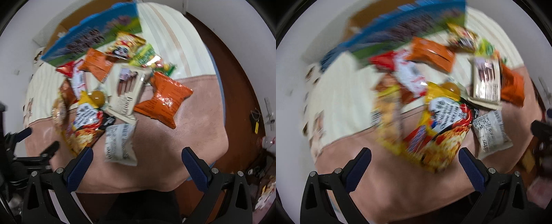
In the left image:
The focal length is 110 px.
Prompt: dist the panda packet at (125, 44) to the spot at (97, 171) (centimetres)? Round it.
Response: 27 cm

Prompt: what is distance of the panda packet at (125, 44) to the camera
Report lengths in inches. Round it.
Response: 8 in

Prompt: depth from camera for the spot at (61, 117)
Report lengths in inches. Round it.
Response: 8 in

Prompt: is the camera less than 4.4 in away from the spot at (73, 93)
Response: no

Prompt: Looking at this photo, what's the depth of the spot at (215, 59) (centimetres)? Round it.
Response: 93 cm

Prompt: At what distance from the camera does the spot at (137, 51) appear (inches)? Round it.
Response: 8 in

